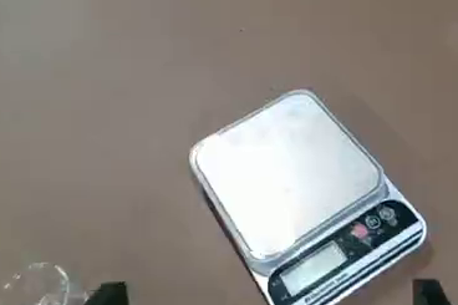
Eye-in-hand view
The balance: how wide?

143 millimeters

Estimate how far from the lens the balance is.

415 millimeters

